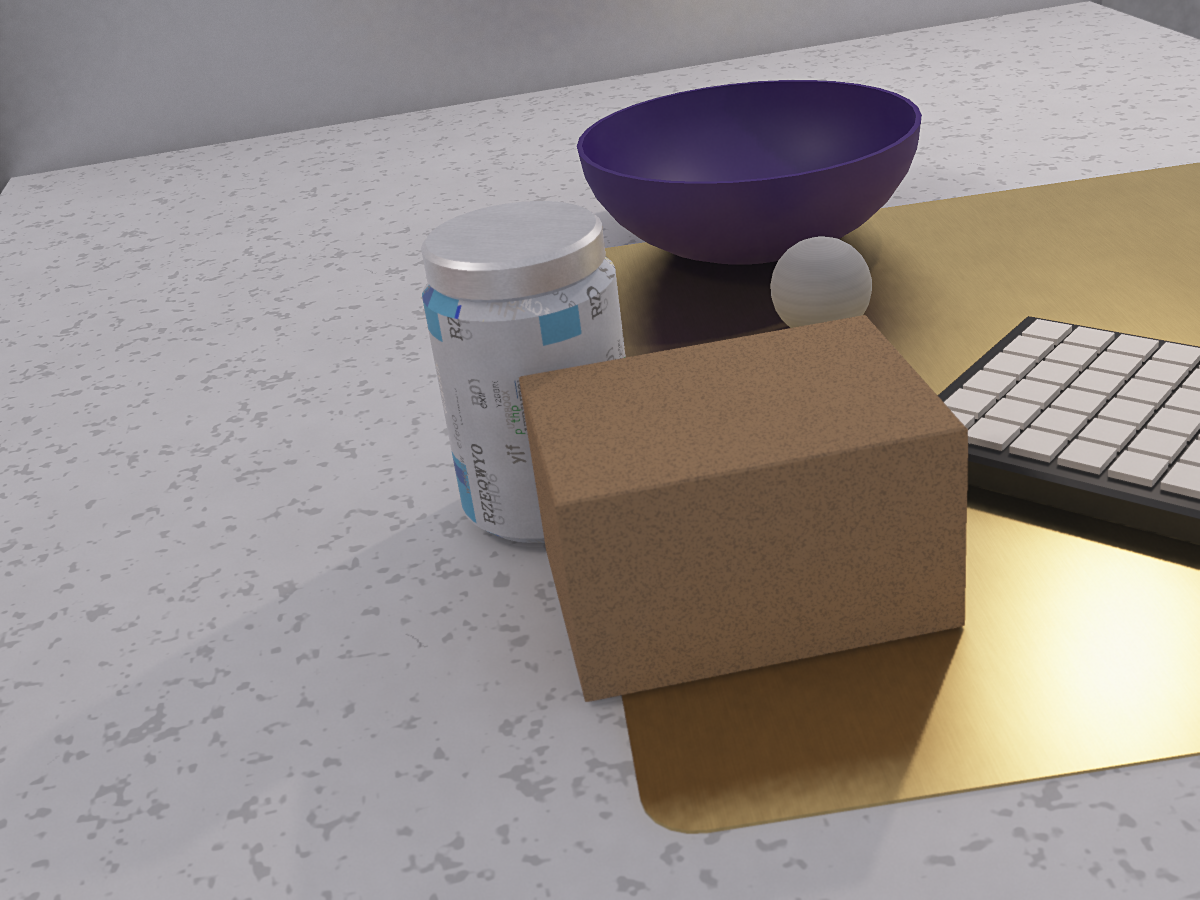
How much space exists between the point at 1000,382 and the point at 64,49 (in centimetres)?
81.4

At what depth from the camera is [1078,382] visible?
0.56 m

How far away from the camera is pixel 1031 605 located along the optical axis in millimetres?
467

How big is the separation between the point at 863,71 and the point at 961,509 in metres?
0.73

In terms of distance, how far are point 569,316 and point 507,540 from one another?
10.2cm

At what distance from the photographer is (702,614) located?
44.0cm

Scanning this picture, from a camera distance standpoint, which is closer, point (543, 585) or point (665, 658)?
point (665, 658)

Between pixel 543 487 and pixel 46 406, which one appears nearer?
pixel 543 487

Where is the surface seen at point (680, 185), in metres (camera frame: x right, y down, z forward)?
(0.040, -0.133, 0.695)

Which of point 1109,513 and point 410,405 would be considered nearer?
point 1109,513

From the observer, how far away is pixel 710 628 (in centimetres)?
44.3

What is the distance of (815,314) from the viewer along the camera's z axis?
0.65 m

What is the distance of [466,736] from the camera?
444 mm

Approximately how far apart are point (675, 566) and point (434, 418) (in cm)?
24.3

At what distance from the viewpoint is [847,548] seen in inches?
17.24

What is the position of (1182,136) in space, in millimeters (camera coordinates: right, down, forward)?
(366, -197, 870)

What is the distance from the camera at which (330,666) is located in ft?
1.59
